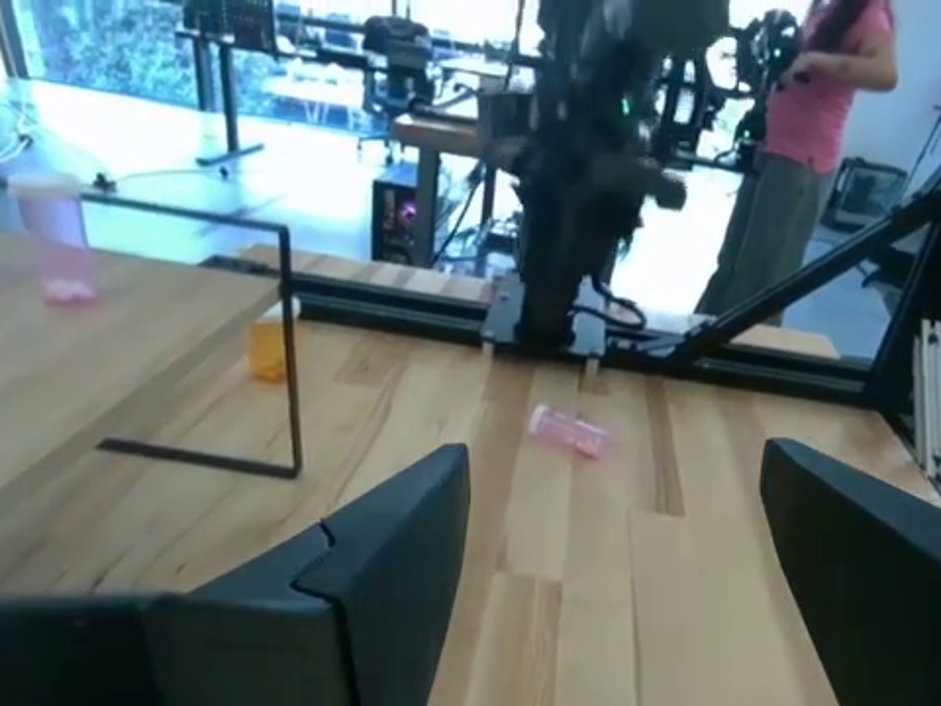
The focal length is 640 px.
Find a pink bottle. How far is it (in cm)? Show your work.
Location: (48, 193)
Endpoints: (42, 174), (66, 305)
Apparent size = sqrt((66 - 42)^2 + (305 - 174)^2) = 133 px
Real size ≈ 6.2 cm
Depth = focal length * real size / apparent size = 640 * 6.2 / 133 = 29.8 cm
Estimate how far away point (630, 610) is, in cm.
38.5
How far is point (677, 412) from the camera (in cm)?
60.0
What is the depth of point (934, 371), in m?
0.602
